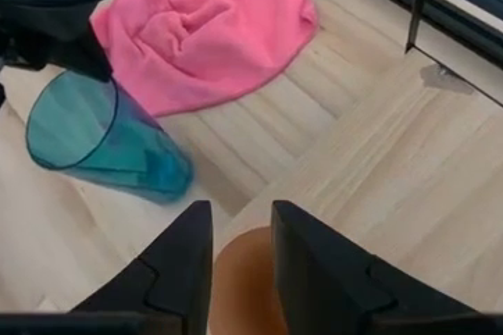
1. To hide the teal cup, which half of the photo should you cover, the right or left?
Left
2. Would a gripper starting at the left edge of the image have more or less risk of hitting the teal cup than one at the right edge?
More
